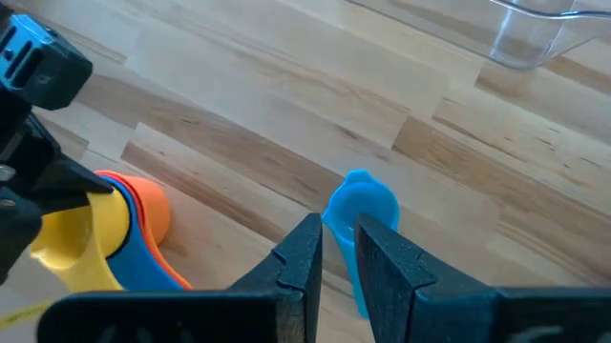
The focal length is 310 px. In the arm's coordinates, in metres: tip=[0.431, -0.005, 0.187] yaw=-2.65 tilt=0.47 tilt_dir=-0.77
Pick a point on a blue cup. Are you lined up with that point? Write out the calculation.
Blue cup: at (364, 195)
Going straight down, the gripper lands at: (353, 208)
Offset right in the picture: about 0.011 m
Offset up in the picture: about 0.011 m
Picture right, in the arm's axes = (cos(yaw), sin(yaw)) = (cos(-2.65), sin(-2.65)) = (-0.882, -0.472)
Picture up, in the arm's axes = (-sin(yaw), cos(yaw)) = (0.472, -0.882)
Move = offset right * picture right + offset up * picture up = 0.011 * (-0.882, -0.472) + 0.011 * (0.472, -0.882) = (-0.005, -0.015) m
Target = tip + move = (0.431, -0.005) + (-0.005, -0.015) = (0.426, -0.020) m
Distance to move = sqrt((-0.005)^2 + (-0.015)^2) = 0.016 m
Lined up (within 0.02 m)? 0.016 < 0.02, so yes
